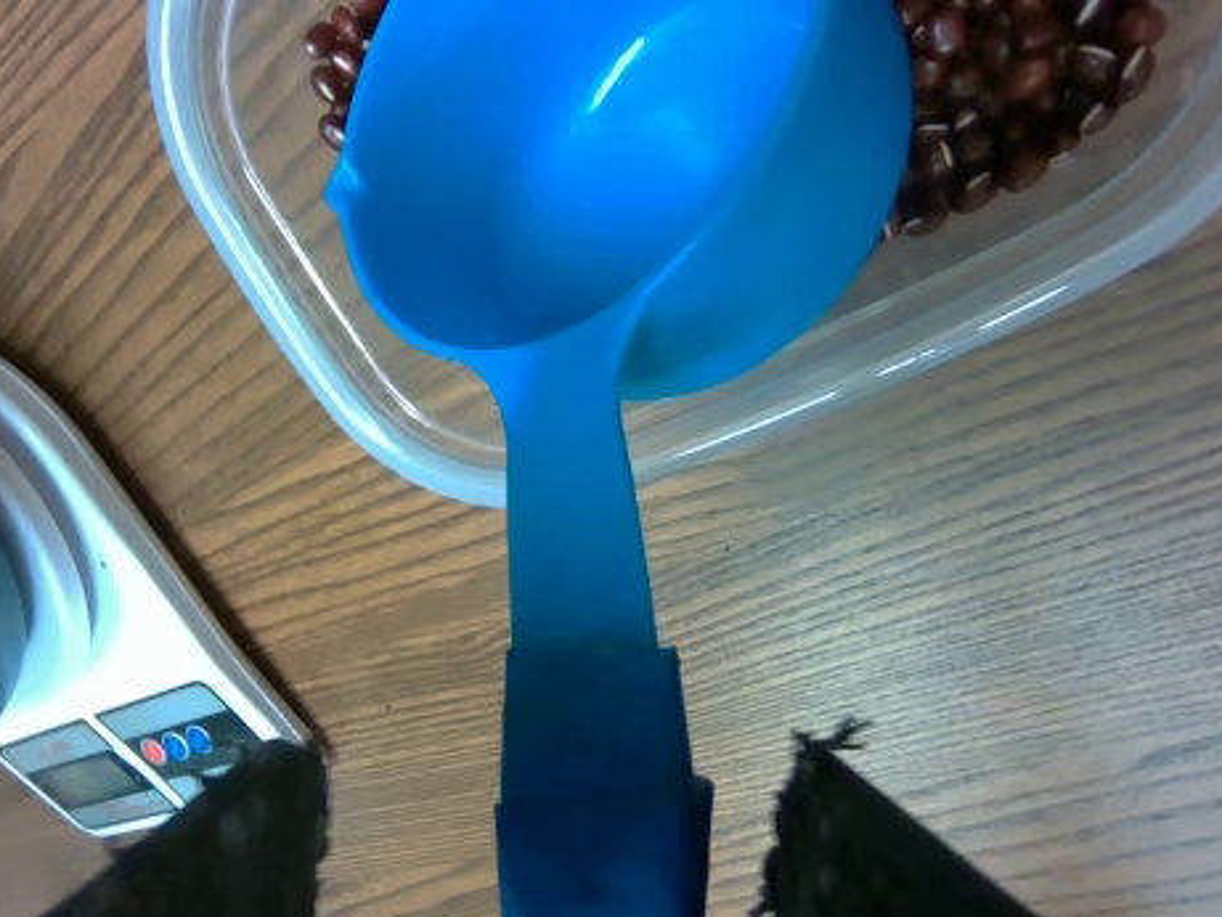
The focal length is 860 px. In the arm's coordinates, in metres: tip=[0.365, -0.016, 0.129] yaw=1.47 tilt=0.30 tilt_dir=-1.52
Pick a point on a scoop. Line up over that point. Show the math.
Scoop: at (618, 170)
Going straight down, the gripper lands at: (561, 788)
Gap right in the picture ≈ -0.017 m (measured in the arm's xy plane; from this camera angle, the point appears right of the landing spot)
Gap up in the picture ≈ 0.053 m
Picture right, in the arm's axes = (cos(yaw), sin(yaw)) = (cos(1.47), sin(1.47)) = (0.101, 0.995)
Picture up, in the arm's axes = (-sin(yaw), cos(yaw)) = (-0.995, 0.101)
Move = gap right × picture right + gap up × picture up = -0.017 × (0.101, 0.995) + 0.053 × (-0.995, 0.101) = (-0.054, -0.012) m
Goal = tip + move = (0.365, -0.016) + (-0.054, -0.012) = (0.311, -0.028) m
Distance to move = √((-0.054)² + (-0.012)²) = 0.055 m
Lined up to begin with (within 0.02 m)? 0.055 ≥ 0.02, so no
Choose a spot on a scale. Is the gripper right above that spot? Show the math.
Scale: at (141, 703)
Going straight down, the gripper lands at: (561, 788)
Gap right in the picture ≈ -0.196 m
Gap up in the picture ≈ -0.141 m (measured in the arm's xy plane; from this camera angle, the point appears above the landing spot)
Picture right, in the arm's axes = (cos(yaw), sin(yaw)) = (cos(1.47), sin(1.47)) = (0.101, 0.995)
Picture up, in the arm's axes = (-sin(yaw), cos(yaw)) = (-0.995, 0.101)
Move = gap right × picture right + gap up × picture up = -0.196 × (0.101, 0.995) + (-0.141) × (-0.995, 0.101) = (0.120, -0.209) m
Goal = tip + move = (0.365, -0.016) + (0.120, -0.209) = (0.485, -0.225) m
Distance to move = √(0.120² + (-0.209)²) = 0.241 m
Lined up (within 0.02 m)? 0.241 ≥ 0.02, so no
